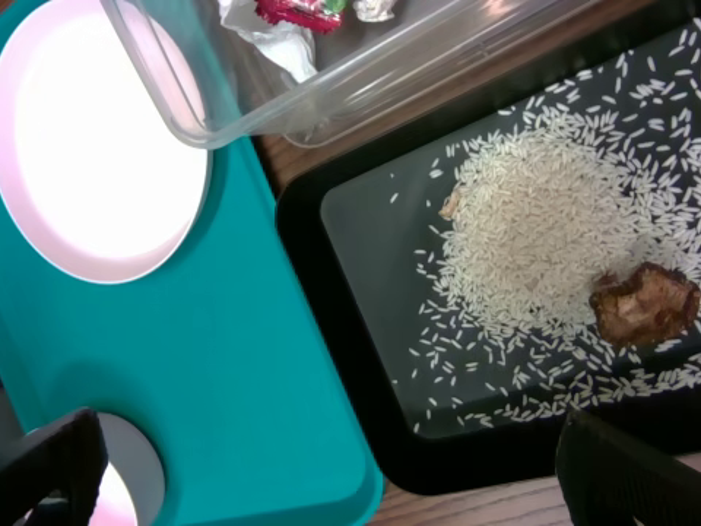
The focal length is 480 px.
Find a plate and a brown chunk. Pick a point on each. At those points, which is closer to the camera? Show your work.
Plate: pixel (101, 180), depth ≈ 33.5 cm
Brown chunk: pixel (646, 307), depth ≈ 22.0 cm
Comparison: 22.0 < 33.5
Closer to the camera: brown chunk
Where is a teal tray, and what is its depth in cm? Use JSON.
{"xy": [184, 349], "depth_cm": 34.4}
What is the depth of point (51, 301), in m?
0.383
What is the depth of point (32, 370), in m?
0.406
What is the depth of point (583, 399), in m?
0.256
